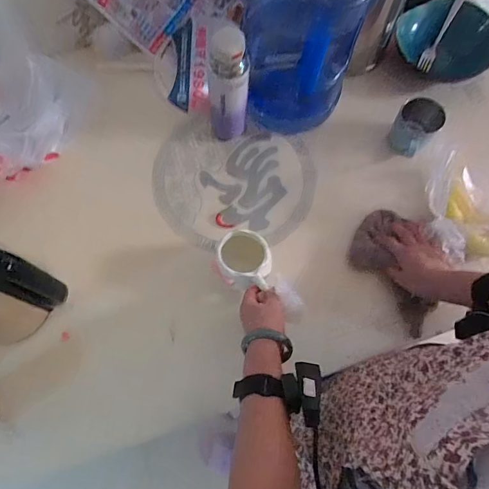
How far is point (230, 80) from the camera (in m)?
0.640
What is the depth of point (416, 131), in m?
0.679
